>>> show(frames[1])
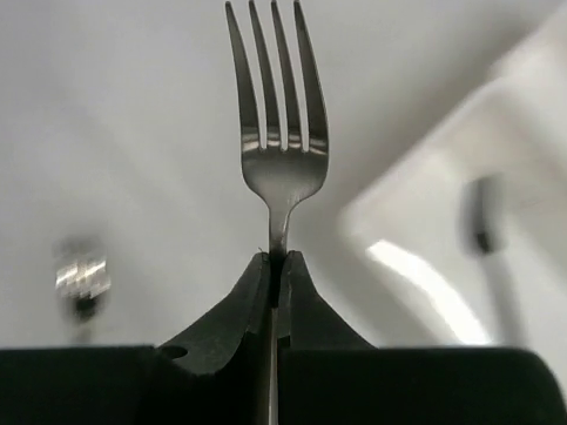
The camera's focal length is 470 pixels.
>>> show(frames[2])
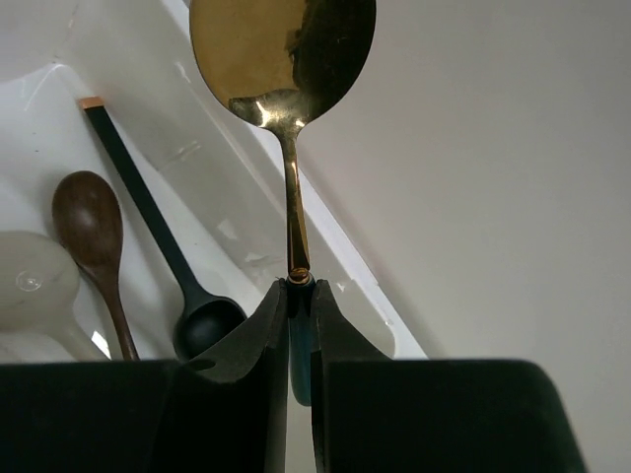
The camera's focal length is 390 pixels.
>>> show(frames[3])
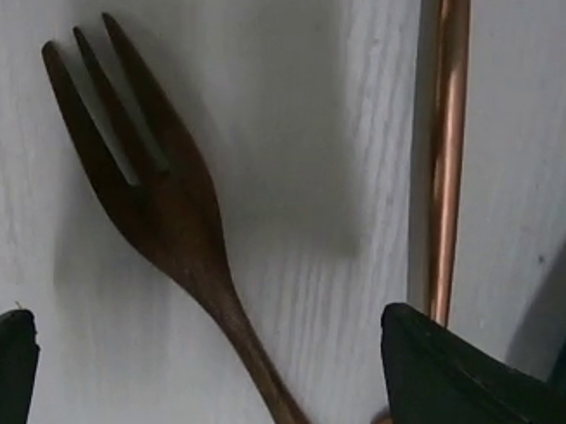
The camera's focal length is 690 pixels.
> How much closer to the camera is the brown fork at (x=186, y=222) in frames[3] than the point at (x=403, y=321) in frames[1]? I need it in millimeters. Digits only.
204
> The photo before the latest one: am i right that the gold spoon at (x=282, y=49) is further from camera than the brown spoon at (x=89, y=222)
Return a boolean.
False
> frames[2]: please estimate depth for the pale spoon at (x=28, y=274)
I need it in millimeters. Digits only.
172
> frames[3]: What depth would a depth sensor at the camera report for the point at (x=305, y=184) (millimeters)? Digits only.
157
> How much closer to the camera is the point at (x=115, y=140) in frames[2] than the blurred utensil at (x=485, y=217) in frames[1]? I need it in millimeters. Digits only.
154
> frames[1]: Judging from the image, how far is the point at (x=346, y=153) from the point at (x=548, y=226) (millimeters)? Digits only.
180
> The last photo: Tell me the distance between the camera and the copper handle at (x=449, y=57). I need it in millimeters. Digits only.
148
